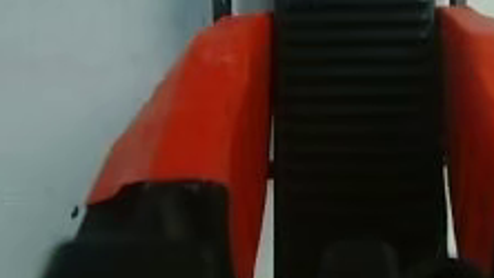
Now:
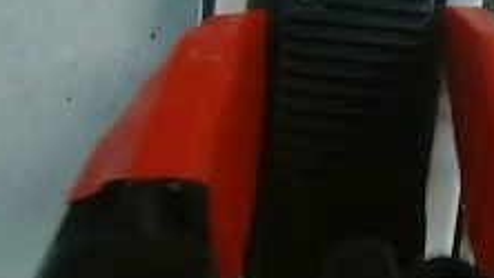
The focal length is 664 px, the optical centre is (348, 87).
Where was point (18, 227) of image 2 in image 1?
[58, 117]
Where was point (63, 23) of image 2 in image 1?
out of view
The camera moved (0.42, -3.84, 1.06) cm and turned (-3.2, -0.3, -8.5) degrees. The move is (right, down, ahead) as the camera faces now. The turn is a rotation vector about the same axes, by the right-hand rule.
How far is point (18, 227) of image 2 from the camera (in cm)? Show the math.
In image 1: (58, 117)
Lens distortion: small
Corrected for the turn = (58, 117) rotated by (3.2, 0.3, 8.5) degrees = (63, 37)
Shift in y = 37 − 227 = -190 px
Pixels from centre = 37 − 87 = -50 px
Depth = (focal length × move down − pixels from centre × move ahead) / shift = (664 × (-3.84) − (-50) × 1.06) / (-190) = (-2549.76 − (-53)) / (-190) = -2496.76 / (-190) = 13.1 cm
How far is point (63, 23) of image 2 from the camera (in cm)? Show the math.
In image 1: out of view, so can't triangulate
Estimated depth ≈ 12.8 cm
